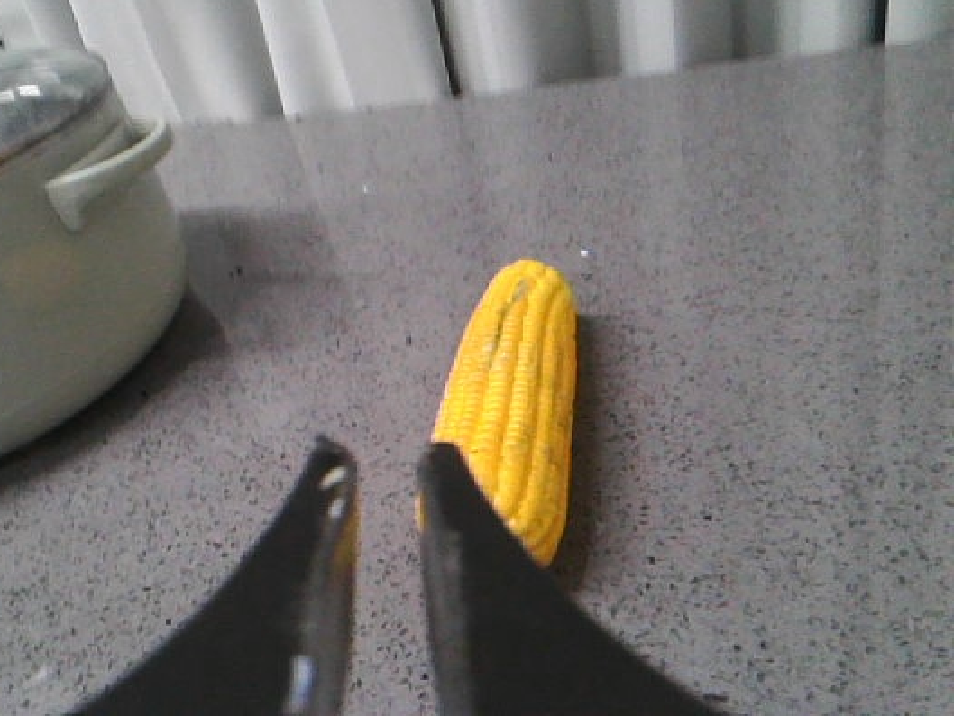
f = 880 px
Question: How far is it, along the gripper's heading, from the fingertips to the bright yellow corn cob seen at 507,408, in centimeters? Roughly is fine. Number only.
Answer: 17

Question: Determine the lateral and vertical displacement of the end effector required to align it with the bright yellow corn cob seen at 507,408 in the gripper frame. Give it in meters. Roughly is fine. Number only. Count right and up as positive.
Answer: [0.04, -0.08]

